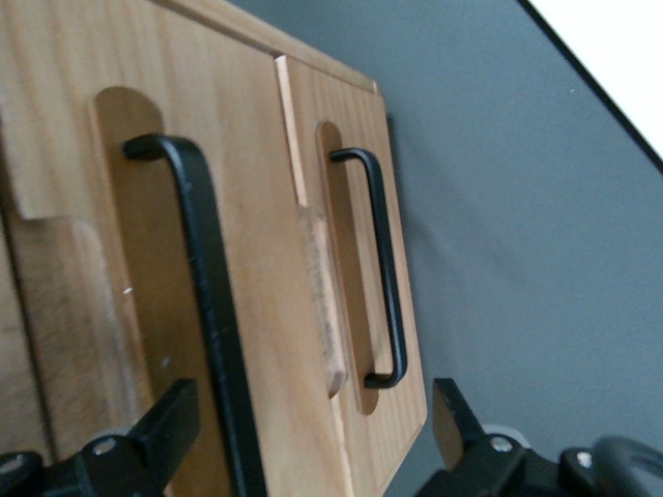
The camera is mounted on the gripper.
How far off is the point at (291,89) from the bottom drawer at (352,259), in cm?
12.2 centimeters

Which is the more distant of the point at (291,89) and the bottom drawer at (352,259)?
the bottom drawer at (352,259)

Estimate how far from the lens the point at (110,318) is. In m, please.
0.142 meters

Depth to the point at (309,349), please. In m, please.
0.244 meters

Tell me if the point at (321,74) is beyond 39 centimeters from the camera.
no

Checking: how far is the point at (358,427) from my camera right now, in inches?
11.3 inches

